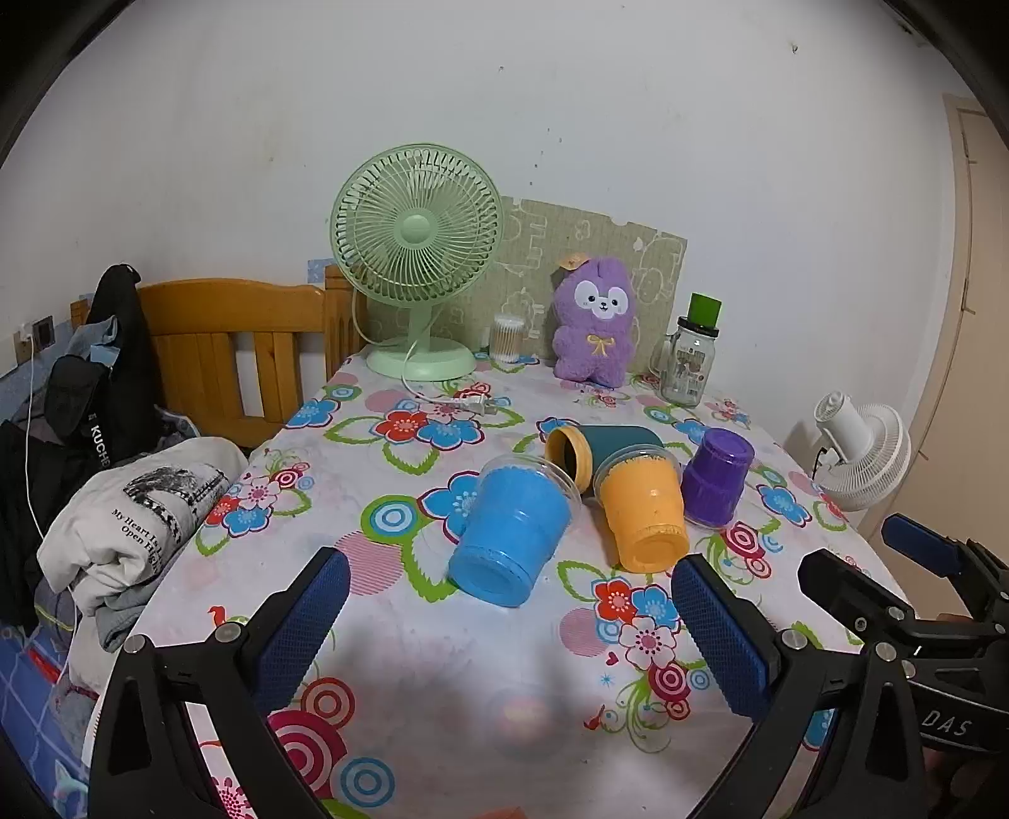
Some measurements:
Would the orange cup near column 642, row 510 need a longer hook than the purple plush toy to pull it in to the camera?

No

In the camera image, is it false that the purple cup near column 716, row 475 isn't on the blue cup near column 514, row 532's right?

Yes

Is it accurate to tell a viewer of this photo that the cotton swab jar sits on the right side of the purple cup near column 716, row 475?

No

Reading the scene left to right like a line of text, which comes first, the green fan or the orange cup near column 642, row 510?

The green fan

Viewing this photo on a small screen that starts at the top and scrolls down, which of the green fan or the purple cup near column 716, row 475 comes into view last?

The purple cup

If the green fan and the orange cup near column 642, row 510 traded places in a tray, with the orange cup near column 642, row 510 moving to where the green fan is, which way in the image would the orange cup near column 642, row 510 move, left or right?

Left

